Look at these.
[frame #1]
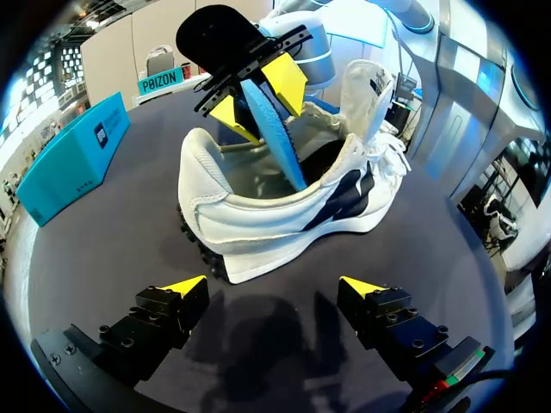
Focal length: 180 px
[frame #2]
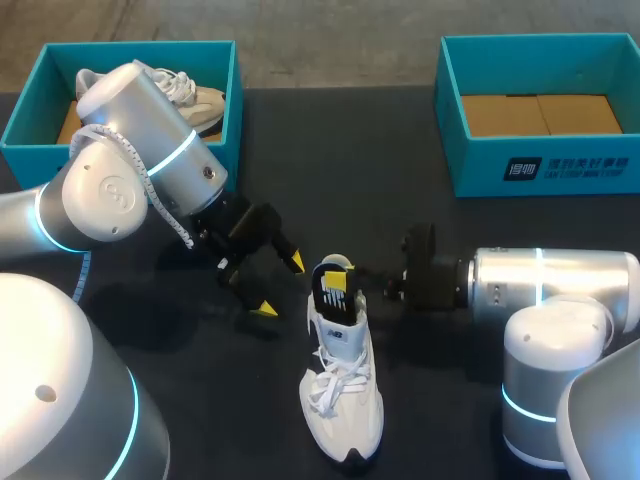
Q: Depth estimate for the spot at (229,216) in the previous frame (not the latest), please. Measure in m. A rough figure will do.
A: 0.10
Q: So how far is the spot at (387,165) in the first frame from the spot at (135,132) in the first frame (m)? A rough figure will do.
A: 0.60
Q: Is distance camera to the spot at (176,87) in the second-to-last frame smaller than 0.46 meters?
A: No.
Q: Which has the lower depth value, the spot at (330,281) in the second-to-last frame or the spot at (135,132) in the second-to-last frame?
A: spot at (330,281) in the second-to-last frame
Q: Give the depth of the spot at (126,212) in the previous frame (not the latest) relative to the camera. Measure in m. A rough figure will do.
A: 0.20
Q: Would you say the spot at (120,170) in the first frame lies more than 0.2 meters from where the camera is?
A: Yes.
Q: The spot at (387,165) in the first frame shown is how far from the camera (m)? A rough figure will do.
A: 0.17
